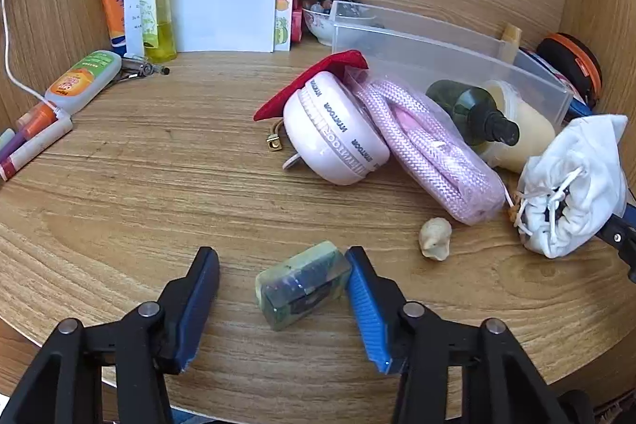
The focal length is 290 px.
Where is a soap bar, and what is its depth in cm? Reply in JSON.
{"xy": [288, 289], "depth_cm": 9.4}
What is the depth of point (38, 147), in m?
0.181
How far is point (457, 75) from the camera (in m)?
0.201
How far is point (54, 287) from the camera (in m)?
0.106
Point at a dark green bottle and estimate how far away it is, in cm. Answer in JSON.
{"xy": [472, 110], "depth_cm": 15.2}
